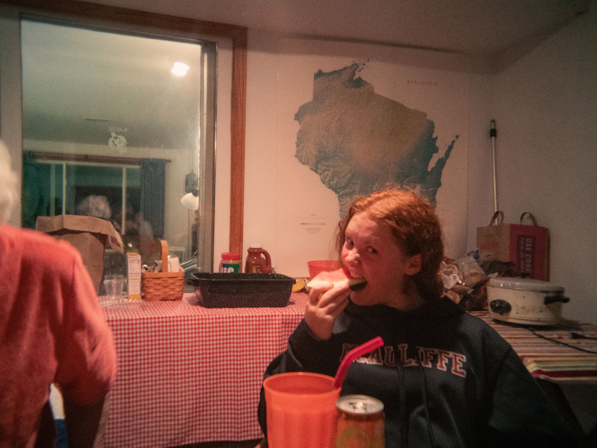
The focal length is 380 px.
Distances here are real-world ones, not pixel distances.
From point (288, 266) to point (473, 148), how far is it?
155cm

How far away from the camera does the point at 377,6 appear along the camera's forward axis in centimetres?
214

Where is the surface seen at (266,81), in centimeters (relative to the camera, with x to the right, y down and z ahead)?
(-20, -89, 237)

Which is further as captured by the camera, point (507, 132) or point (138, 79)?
point (507, 132)

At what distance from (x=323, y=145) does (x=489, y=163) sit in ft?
4.02

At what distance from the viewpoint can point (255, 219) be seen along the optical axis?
2367 mm

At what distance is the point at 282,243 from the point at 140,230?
0.85m

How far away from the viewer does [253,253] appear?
223 cm

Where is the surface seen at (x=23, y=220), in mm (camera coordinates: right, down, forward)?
(-1510, -19, 2075)

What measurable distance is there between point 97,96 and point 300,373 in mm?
2100

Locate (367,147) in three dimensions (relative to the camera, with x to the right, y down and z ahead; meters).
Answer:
(0.45, -0.50, 2.51)

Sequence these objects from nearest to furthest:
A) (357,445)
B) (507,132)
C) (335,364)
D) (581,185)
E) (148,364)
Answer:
(357,445) < (335,364) < (148,364) < (581,185) < (507,132)

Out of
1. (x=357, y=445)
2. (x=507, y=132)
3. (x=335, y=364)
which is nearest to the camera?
(x=357, y=445)

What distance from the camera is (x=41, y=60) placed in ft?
6.86

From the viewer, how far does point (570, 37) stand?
7.22 ft

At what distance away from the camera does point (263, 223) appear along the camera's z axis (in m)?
2.38

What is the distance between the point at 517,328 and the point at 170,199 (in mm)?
1936

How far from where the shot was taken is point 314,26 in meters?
2.35

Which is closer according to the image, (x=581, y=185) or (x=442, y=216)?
(x=581, y=185)

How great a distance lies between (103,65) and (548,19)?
2567 millimetres

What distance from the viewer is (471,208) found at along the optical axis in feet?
8.88

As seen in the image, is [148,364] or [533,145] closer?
[148,364]

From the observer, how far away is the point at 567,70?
7.21 feet
